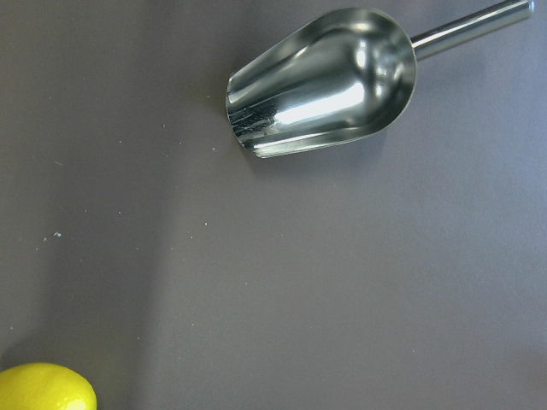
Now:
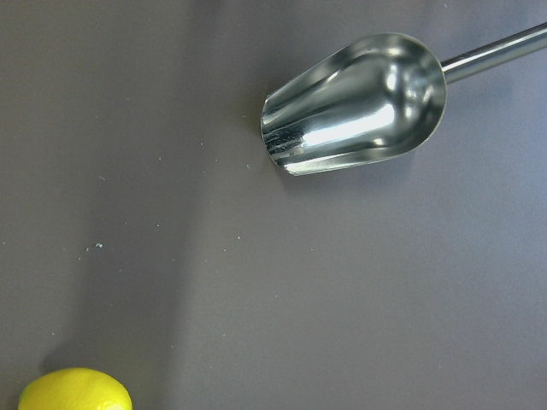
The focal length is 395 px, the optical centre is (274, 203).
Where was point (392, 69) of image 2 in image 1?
[362, 45]
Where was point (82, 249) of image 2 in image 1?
[39, 239]
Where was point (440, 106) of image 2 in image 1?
[410, 84]
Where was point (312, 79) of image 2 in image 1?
[279, 56]
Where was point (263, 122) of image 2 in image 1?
[229, 101]
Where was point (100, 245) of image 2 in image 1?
[58, 234]
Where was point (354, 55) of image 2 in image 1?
[322, 30]
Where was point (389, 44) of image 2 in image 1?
[358, 19]
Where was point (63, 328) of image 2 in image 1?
[22, 322]
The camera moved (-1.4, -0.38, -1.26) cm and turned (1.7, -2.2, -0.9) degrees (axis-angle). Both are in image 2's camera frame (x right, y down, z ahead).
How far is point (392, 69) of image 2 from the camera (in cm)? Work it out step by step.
Same point in image 1: (362, 45)
Lens distortion: small
Corrected for the turn = (362, 45) rotated by (-1.7, 2.2, 0.9) degrees = (379, 59)
Disparity in x = 379 − 392 = -13 px
Pixels from centre = 379 − 274 = 105 px
Depth = (focal length × move right − pixels from centre × move ahead) ÷ disparity = (395 × (-1.4) − 105 × (-1.26)) ÷ (-13) = (-553 − (-132.3)) ÷ (-13) = -420.7 ÷ (-13) = 32.4 cm
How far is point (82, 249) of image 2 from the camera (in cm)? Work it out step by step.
Same point in image 1: (39, 239)
Lens distortion: small
Corrected for the turn = (39, 239) rotated by (-1.7, 2.2, 0.9) degrees = (58, 246)
Disparity in x = 58 − 82 = -24 px
Pixels from centre = 58 − 274 = -216 px
Depth = (focal length × move right − pixels from centre × move ahead) ÷ disparity = (395 × (-1.4) − (-216) × (-1.26)) ÷ (-24) = (-553 − 272.16) ÷ (-24) = -825.16 ÷ (-24) = 34.4 cm
